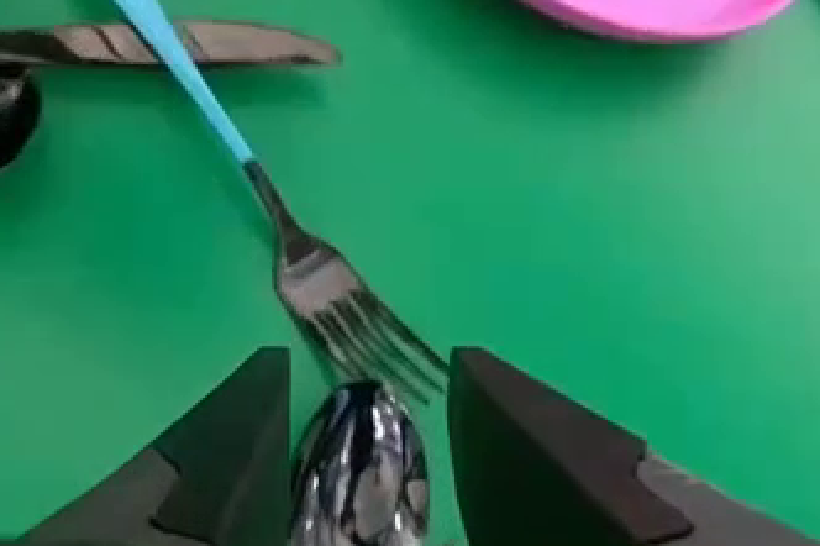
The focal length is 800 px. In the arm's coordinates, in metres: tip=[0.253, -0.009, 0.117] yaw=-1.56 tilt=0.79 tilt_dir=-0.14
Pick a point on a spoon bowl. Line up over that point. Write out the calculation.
Spoon bowl: at (356, 485)
Spot straight below the gripper: (265, 484)
Gap right in the picture ≈ 0.024 m
Gap up in the picture ≈ -0.001 m
Picture right, in the arm's axes = (cos(yaw), sin(yaw)) = (cos(-1.56), sin(-1.56)) = (0.011, -1.000)
Picture up, in the arm's axes = (-sin(yaw), cos(yaw)) = (1.000, 0.011)
Move = gap right × picture right + gap up × picture up = 0.024 × (0.011, -1.000) + (-0.001) × (1.000, 0.011) = (-0.001, -0.024) m
Target = tip + move = (0.253, -0.009) + (-0.001, -0.024) = (0.252, -0.033) m
Length of the move = √((-0.001)² + (-0.024)²) = 0.024 m
Lined up before moving (within 0.02 m)? 0.024 ≥ 0.02, so no
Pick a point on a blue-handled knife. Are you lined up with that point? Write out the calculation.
Blue-handled knife: at (95, 48)
Spot straight below the gripper: (265, 484)
Gap right in the picture ≈ -0.059 m
Gap up in the picture ≈ 0.132 m
Picture right, in the arm's axes = (cos(yaw), sin(yaw)) = (cos(-1.56), sin(-1.56)) = (0.011, -1.000)
Picture up, in the arm's axes = (-sin(yaw), cos(yaw)) = (1.000, 0.011)
Move = gap right × picture right + gap up × picture up = -0.059 × (0.011, -1.000) + 0.132 × (1.000, 0.011) = (0.131, 0.060) m
Target = tip + move = (0.253, -0.009) + (0.131, 0.060) = (0.384, 0.051) m
Length of the move = √(0.131² + 0.060²) = 0.144 m
Lined up (within 0.02 m)? 0.144 ≥ 0.02, so no
